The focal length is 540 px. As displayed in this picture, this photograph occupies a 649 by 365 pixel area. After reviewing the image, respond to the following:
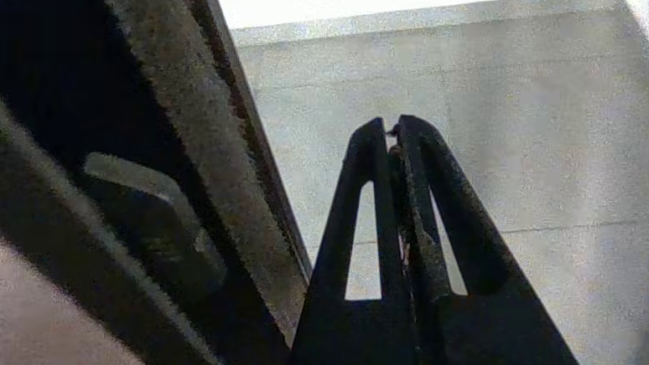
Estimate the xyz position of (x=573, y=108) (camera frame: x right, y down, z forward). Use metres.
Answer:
(0.646, -0.193, 1.351)

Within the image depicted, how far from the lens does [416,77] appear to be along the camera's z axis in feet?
4.937

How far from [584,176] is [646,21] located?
0.552m

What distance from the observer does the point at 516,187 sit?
1261 millimetres

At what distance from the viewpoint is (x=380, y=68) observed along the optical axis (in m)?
1.552

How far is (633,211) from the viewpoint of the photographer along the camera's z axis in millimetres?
1172

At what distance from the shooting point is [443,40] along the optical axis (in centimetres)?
155.8

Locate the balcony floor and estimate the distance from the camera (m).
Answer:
(521,127), 1.349 m

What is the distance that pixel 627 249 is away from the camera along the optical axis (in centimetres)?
113.1

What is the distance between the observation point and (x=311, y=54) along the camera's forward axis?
1630 millimetres

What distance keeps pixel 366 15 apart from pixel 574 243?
0.929 m

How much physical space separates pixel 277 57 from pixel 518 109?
2.413 ft

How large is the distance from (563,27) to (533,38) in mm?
98

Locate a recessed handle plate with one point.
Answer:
(153,228)

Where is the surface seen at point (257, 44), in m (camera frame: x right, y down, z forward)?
(-0.215, -0.442, 1.702)

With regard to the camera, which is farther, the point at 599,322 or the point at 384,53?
the point at 384,53

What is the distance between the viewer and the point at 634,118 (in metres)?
1.301
